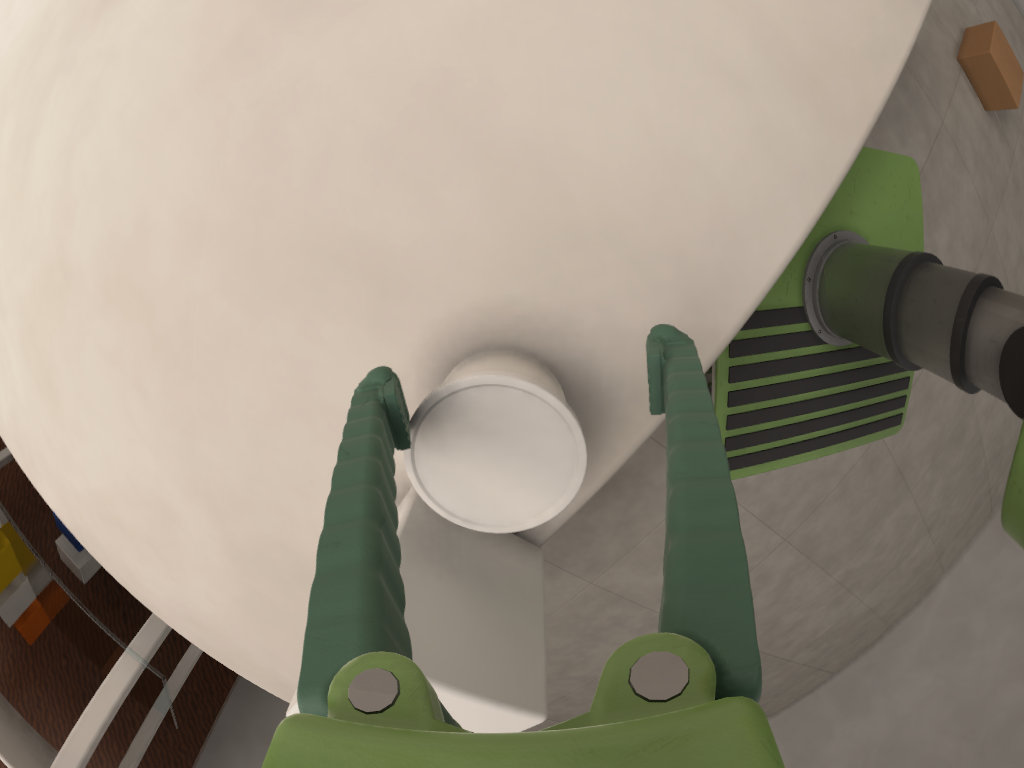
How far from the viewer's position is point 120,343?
0.311m

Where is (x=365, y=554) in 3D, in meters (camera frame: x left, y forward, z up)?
(0.037, 0.091, -0.043)

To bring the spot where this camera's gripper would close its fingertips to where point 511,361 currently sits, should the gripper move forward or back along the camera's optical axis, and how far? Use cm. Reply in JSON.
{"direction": "forward", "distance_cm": 3.6}

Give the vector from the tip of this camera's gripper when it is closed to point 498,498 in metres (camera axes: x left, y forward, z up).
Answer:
(0.016, 0.022, -0.078)

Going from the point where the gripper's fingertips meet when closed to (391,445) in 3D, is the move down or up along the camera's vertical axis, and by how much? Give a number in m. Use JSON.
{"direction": "down", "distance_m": 0.034}

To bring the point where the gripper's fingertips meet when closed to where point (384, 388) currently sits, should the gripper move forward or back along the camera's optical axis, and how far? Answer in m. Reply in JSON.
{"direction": "back", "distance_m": 0.029}

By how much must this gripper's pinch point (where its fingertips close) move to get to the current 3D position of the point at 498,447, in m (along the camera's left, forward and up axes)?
(0.015, 0.008, -0.042)

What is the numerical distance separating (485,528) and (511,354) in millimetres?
122

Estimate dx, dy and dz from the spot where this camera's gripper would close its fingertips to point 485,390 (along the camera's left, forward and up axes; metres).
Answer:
(0.022, -0.004, -0.008)

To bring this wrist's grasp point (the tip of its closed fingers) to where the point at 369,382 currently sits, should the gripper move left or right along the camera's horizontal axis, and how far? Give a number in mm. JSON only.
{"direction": "left", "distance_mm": 86}

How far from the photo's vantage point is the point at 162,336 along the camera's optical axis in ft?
1.006

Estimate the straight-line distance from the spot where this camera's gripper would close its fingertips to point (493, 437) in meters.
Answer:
0.040

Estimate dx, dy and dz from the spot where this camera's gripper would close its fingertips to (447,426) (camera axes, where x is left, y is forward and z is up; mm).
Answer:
(45, 5, -29)

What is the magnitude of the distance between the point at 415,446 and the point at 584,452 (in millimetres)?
103

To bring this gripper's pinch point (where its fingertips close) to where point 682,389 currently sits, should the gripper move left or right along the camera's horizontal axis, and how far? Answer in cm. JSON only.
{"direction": "right", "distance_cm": 6.0}

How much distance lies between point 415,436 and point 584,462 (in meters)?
0.104

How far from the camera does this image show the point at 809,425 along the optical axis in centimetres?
59.6

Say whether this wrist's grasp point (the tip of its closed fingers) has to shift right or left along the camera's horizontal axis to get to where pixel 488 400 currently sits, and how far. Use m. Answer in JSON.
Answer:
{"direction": "left", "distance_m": 0.020}

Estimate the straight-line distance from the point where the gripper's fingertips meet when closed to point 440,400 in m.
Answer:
0.050

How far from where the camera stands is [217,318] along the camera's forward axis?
29.9 centimetres
